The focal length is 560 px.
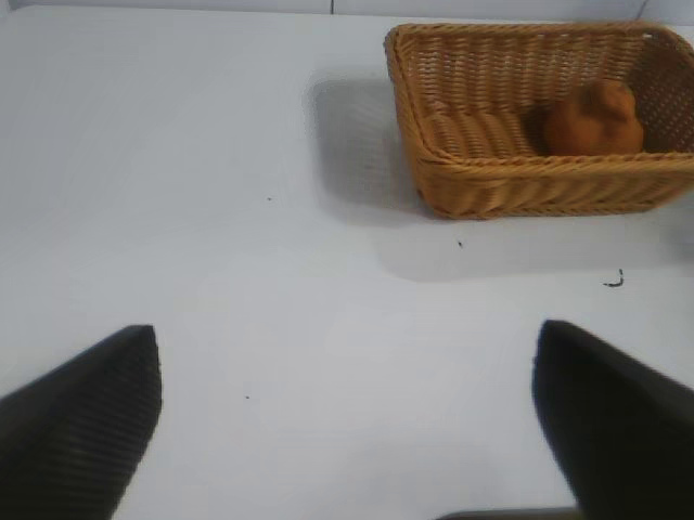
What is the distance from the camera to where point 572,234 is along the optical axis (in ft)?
1.460

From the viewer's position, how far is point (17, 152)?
0.447 meters

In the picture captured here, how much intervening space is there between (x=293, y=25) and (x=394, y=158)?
223mm

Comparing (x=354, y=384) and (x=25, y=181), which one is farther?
(x=25, y=181)

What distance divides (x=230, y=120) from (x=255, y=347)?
225 mm

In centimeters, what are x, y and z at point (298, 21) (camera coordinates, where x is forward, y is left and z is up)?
(60.8, 6.0, 24.3)

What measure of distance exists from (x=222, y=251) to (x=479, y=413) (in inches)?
8.17

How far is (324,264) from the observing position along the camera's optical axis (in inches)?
16.00

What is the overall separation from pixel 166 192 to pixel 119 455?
35.4 centimetres

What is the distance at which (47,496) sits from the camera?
81 mm

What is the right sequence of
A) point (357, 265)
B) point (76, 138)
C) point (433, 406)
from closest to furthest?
1. point (433, 406)
2. point (357, 265)
3. point (76, 138)

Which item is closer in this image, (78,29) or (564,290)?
(564,290)

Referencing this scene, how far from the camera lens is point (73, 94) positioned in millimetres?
497

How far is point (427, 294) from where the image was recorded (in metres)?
0.399

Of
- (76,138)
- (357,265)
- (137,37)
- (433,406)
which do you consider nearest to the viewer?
(433,406)

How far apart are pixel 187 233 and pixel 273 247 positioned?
6.4 centimetres

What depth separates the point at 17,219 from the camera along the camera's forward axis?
406mm

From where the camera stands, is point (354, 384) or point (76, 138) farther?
point (76, 138)

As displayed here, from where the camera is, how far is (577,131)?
1.469 ft

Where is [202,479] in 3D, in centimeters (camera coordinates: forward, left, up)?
(31.2, 8.4, -13.0)

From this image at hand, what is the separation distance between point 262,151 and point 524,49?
242 mm

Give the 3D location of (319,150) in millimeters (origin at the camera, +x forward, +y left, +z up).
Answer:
(484, 30, 83)

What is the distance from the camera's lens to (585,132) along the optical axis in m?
0.445
